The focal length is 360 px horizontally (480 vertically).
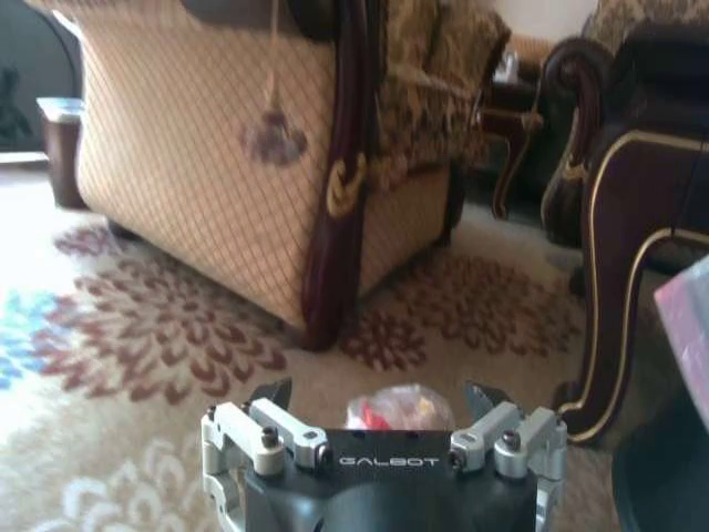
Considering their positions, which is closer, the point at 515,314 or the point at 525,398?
the point at 525,398

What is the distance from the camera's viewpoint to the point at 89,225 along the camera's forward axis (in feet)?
3.73

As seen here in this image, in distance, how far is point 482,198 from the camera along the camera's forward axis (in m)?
1.93

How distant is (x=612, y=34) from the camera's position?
1.90 metres

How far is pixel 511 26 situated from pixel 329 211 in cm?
231.4

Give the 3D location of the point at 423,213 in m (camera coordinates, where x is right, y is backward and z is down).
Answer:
(0.198, -1.132, -0.134)

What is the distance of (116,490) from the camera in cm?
47.4

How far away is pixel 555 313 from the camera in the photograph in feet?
3.52

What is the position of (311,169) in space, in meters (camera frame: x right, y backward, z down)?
(-0.089, -0.659, -0.139)

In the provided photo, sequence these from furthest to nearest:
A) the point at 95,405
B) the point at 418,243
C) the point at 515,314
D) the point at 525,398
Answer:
the point at 418,243
the point at 515,314
the point at 525,398
the point at 95,405

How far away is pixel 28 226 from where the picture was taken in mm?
1072

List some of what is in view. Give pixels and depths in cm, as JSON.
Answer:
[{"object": "armchair", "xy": [222, 167], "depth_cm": 76.0}]

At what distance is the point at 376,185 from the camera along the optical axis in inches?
29.80

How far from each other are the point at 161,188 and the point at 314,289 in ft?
1.52

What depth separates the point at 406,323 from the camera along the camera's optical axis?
92.6 centimetres

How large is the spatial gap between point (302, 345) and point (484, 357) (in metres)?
0.42

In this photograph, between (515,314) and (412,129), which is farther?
(515,314)

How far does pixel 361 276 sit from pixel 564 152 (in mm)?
1325
